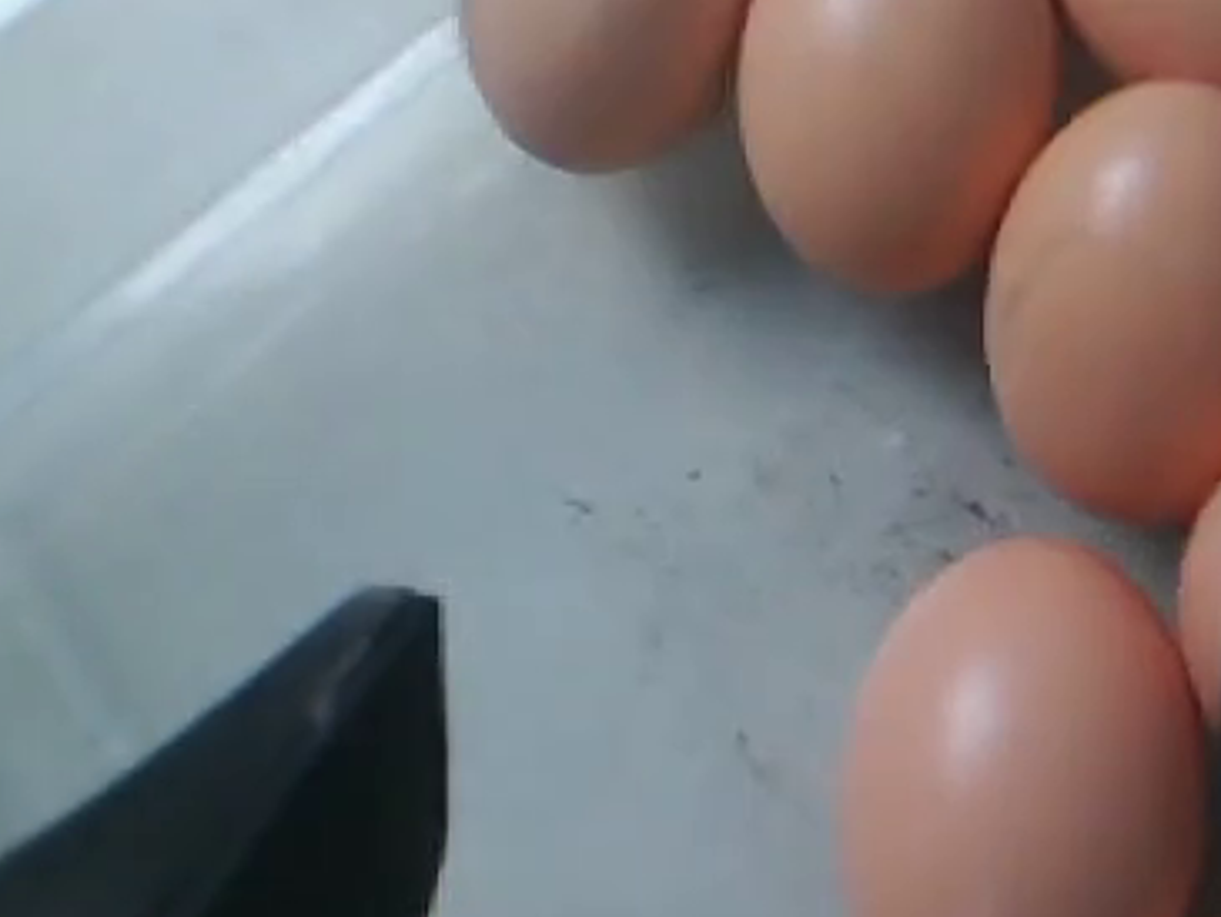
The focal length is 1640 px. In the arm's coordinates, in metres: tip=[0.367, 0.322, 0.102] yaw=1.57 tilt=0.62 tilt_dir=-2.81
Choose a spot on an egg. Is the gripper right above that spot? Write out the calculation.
Egg: at (1025, 764)
Where the gripper would land: (965, 691)
Error right in the picture: about 0.006 m
Error up in the picture: about -0.008 m
Picture right, in the arm's axes = (cos(yaw), sin(yaw)) = (cos(1.57), sin(1.57)) = (0.001, 1.000)
Picture up, in the arm's axes = (-sin(yaw), cos(yaw)) = (-1.000, 0.001)
Move = error right * picture right + error up * picture up = 0.006 * (0.001, 1.000) + (-0.008) * (-1.000, 0.001) = (0.008, 0.006) m
Target = tip + move = (0.367, 0.322) + (0.008, 0.006) = (0.375, 0.328) m
Distance to move = sqrt(0.008^2 + 0.006^2) = 0.010 m
Lined up (within 0.02 m)? 0.010 < 0.02, so yes
